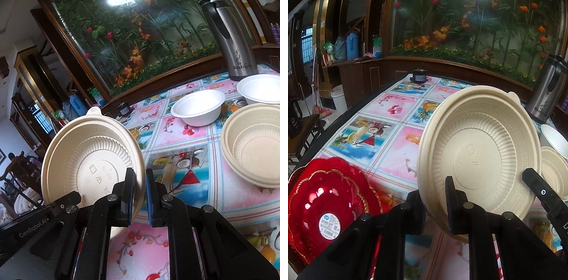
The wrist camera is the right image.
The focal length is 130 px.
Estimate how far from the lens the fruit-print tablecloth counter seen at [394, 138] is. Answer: 249 mm.
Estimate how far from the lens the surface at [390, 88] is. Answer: 419 mm.
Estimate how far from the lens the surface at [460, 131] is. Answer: 150 mm.
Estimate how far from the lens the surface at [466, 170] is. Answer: 145 mm.
